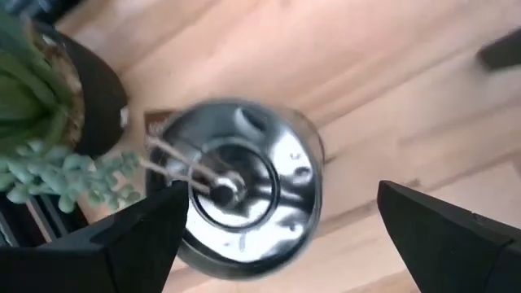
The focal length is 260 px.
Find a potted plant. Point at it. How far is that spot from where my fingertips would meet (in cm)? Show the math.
Where the fingertips would meet: pixel (287, 195), depth ≈ 11.0 cm
Potted plant: pixel (63, 101), depth ≈ 14.1 cm
Forward = object depth - fingertip depth = 14.1 - 11.0 = 3.1 cm
Right of the fingertips ≈ -11.8 cm
Down from the fingertips ≈ -4.5 cm
Total distance = √(forward² + right² + down²) = √(3.1² + (-11.8)² + (-4.5)²) = 13.0 cm
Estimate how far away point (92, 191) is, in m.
0.181
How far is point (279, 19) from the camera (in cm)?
17.9
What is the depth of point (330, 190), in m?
0.185
